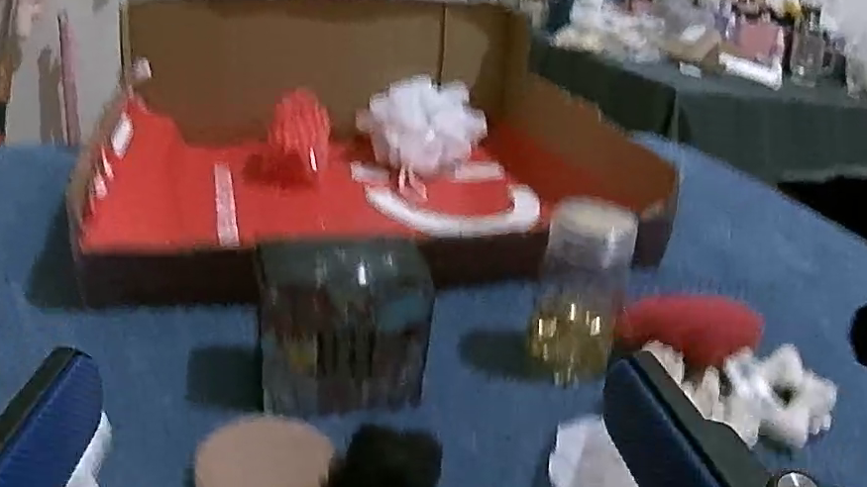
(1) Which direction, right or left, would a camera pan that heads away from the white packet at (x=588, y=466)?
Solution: left
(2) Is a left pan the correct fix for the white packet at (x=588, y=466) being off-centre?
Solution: no
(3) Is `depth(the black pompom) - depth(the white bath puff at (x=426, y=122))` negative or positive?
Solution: negative
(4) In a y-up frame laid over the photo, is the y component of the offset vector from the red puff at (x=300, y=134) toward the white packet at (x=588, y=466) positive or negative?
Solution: negative
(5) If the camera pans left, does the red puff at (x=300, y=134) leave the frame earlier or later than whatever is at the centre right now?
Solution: later
